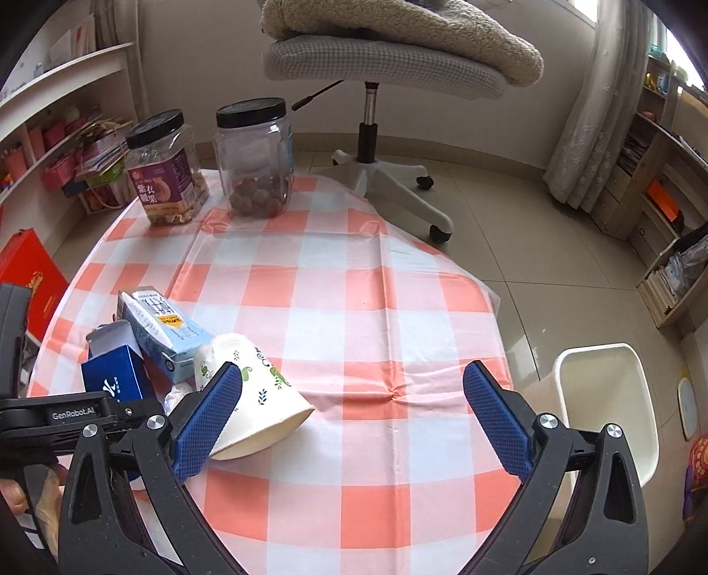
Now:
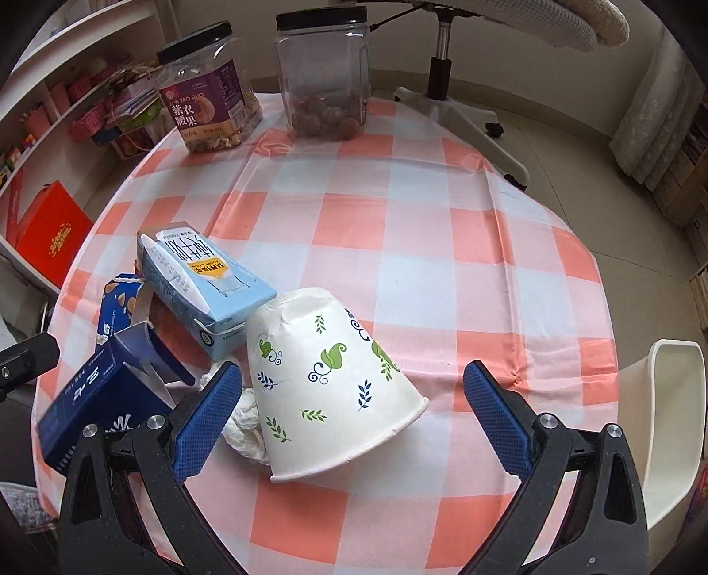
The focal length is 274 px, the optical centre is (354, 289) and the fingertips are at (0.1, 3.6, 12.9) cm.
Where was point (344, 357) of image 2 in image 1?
[250, 376]
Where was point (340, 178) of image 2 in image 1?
[264, 251]
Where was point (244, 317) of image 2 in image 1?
[193, 353]
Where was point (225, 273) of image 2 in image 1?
[182, 325]
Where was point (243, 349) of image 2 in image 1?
[192, 375]
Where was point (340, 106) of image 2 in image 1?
[267, 188]
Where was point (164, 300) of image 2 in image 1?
[140, 342]
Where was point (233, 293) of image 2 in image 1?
[188, 337]
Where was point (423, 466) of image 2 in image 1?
[323, 460]
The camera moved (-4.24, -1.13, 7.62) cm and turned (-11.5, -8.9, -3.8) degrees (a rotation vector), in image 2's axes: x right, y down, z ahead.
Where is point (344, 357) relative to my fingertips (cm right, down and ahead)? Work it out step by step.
In image 1: (250, 376)
Lens distortion: too large to triangulate
Depth by eye ≈ 11.7 cm
Right of the camera = (x - centre x) · depth / focal length = (344 - 354) · 11.7 / 274 = -0.4 cm
Down from the camera = (y - centre y) · depth / focal length = (357 - 289) · 11.7 / 274 = 2.9 cm
Offset = (right, down, depth) - fingertips = (-0.4, 2.9, 11.7) - (0.1, 3.6, 12.9) = (-0.5, -0.7, -1.2) cm
Between the fingers? yes
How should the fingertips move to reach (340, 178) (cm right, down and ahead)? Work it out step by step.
In image 1: (264, 251)
Lens distortion: too large to triangulate
Depth by eye ≈ 24.6 cm
Right of the camera ≈ -1.3 cm
Down from the camera ≈ -10.6 cm
Offset = (right, down, depth) - fingertips = (-1.3, -10.6, 24.6) - (0.1, 3.6, 12.9) = (-1.4, -14.2, 11.7) cm
Between the fingers? no
